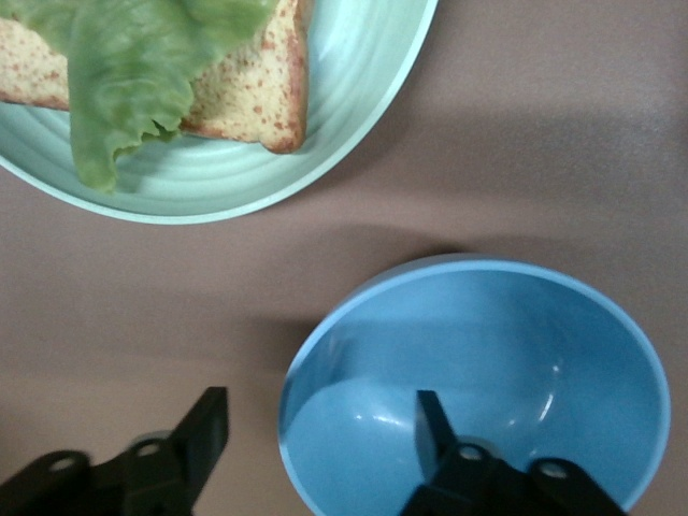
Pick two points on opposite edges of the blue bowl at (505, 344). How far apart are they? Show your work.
Physical span ≈ 12.8 cm
Edge pixels: (283, 389), (667, 382)
Apparent span = √((667 - 283)² + (389 - 382)²) = 384 px
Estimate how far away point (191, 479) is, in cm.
12.2
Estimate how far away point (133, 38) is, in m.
0.124
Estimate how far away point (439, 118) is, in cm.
16.6
